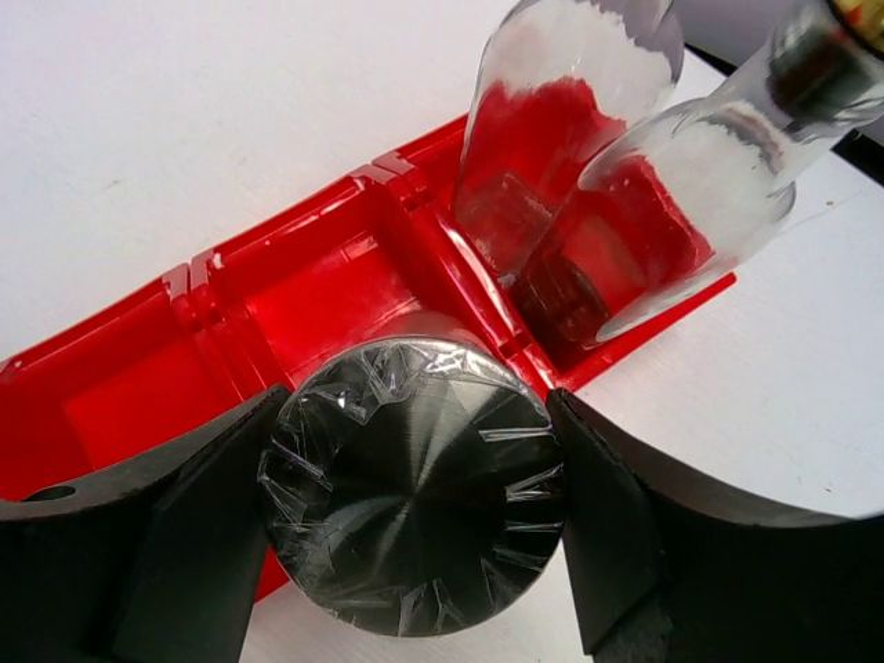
- the silver-capped shaker at x=416, y=504 grasp width (centimeters): 6.1
- lens-to-red divided tray at x=319, y=264 distance (centimeters): 33.7
